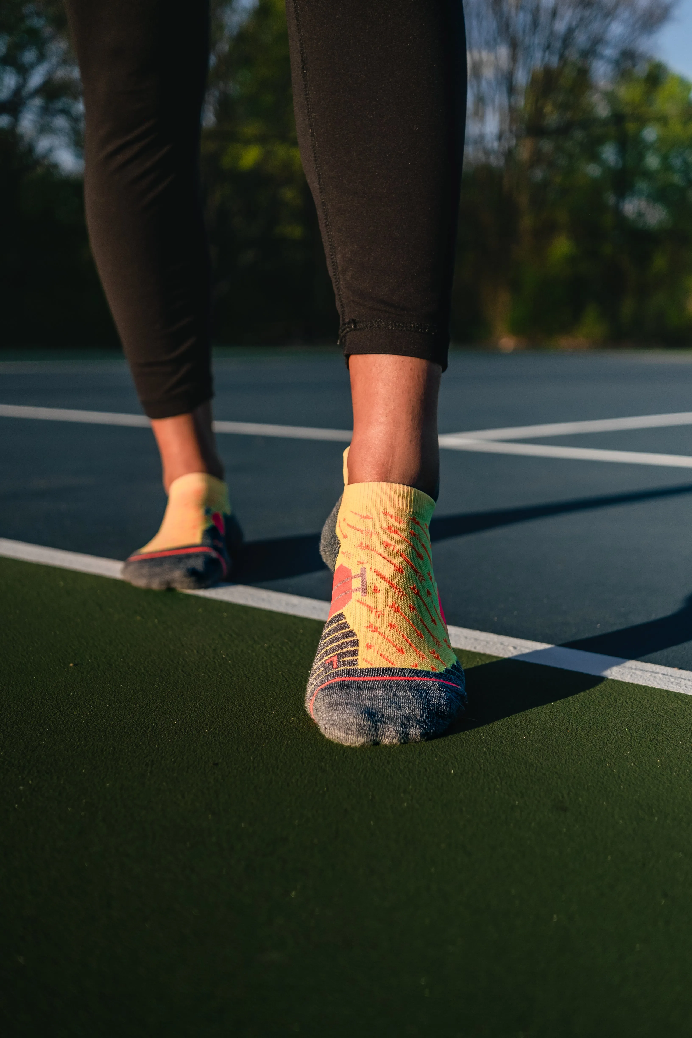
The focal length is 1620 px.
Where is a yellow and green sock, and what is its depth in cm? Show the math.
Pixel: (384, 626)
Edges: (384, 483), (384, 742)
Span in the image = 742 - 483 = 259 px
Real span ~ 16.0 cm
Depth = focal length * real span / span in the image = 1620 * 16.0 / 259 = 100.1 cm
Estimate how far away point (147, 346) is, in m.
1.382
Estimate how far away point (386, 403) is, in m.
1.005
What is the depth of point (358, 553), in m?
1.011
